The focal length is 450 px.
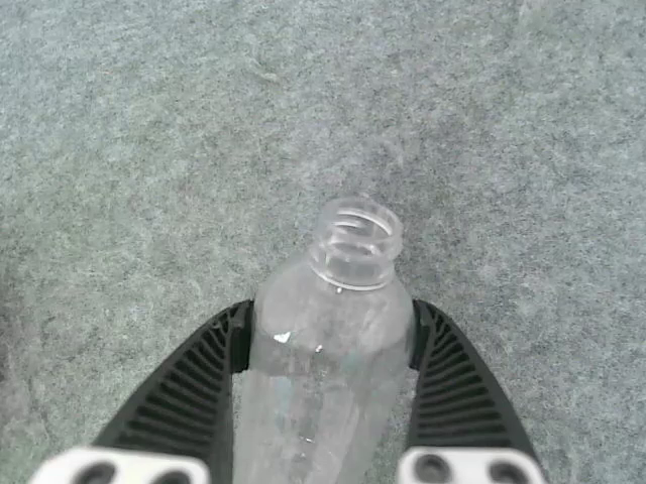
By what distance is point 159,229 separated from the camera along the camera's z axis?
266 millimetres

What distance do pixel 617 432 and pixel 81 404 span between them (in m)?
0.259

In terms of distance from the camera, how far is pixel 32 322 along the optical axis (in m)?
0.257

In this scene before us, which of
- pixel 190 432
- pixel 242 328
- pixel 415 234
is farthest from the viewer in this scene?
pixel 415 234

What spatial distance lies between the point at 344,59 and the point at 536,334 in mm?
197

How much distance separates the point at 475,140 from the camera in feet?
0.850

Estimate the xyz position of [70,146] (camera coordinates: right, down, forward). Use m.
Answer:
(-0.170, -0.062, 0.296)

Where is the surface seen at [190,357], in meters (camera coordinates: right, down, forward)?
(-0.033, 0.027, 0.107)

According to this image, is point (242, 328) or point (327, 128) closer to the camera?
point (242, 328)

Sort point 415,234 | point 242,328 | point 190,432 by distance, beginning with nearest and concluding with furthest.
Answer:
point 190,432, point 242,328, point 415,234

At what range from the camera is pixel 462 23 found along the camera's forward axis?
287 millimetres

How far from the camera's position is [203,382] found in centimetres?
10.1

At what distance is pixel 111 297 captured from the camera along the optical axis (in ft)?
0.839

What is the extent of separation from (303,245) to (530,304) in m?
0.120

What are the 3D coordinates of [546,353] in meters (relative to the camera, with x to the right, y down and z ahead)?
(0.102, 0.052, 0.217)

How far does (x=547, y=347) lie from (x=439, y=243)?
71 millimetres

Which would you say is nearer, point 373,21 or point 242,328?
point 242,328

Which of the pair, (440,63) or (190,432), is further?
(440,63)

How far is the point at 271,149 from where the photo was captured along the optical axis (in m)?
0.275

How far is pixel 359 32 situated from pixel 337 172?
0.333 feet

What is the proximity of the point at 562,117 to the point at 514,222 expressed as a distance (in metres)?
0.070

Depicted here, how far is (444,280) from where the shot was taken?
0.235 meters

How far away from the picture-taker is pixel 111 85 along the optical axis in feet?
1.012
